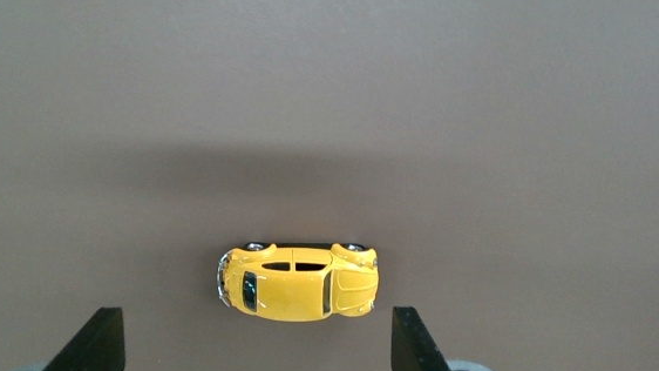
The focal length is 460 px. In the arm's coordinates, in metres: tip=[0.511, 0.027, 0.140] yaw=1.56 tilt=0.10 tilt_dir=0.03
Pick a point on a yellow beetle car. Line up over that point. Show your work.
Yellow beetle car: at (272, 281)
Where the gripper would land: (271, 195)
Offset right in the picture ≈ 0.001 m
Offset up in the picture ≈ -0.047 m
Picture right, in the arm's axes = (cos(yaw), sin(yaw)) = (cos(1.56), sin(1.56)) = (0.011, 1.000)
Picture up, in the arm's axes = (-sin(yaw), cos(yaw)) = (-1.000, 0.011)
Move = offset right * picture right + offset up * picture up = 0.001 * (0.011, 1.000) + (-0.047) * (-1.000, 0.011) = (0.047, 0.000) m
Goal = tip + move = (0.511, 0.027) + (0.047, 0.000) = (0.558, 0.027) m
Length of the move = sqrt(0.047^2 + 0.000^2) = 0.047 m
Lined up before the move (within 0.02 m)? 0.047 >= 0.02, so no
